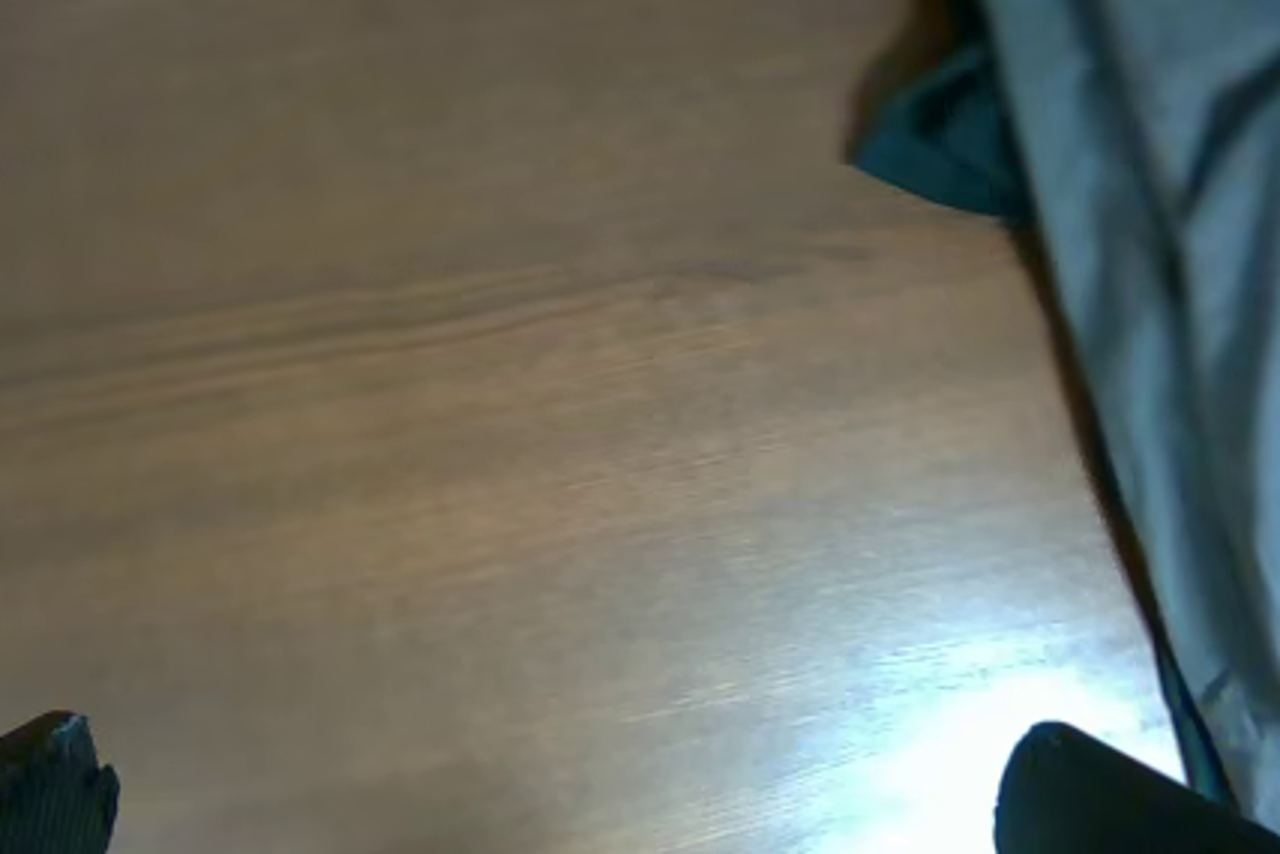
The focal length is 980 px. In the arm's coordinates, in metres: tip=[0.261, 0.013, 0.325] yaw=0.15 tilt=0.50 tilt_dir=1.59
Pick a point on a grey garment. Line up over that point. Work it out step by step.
Grey garment: at (1254, 28)
Spot straight below the gripper: (498, 541)
Offset right in the picture: about 0.295 m
Offset up in the picture: about 0.207 m
Picture right, in the arm's axes = (cos(yaw), sin(yaw)) = (cos(0.15), sin(0.15)) = (0.989, 0.149)
Picture up, in the arm's axes = (-sin(yaw), cos(yaw)) = (-0.149, 0.989)
Move = offset right * picture right + offset up * picture up = 0.295 * (0.989, 0.149) + 0.207 * (-0.149, 0.989) = (0.261, 0.249) m
Target = tip + move = (0.261, 0.013) + (0.261, 0.249) = (0.522, 0.262) m
Distance to move = sqrt(0.261^2 + 0.249^2) = 0.361 m
Lined up already (within 0.02 m)? 0.361 >= 0.02, so no
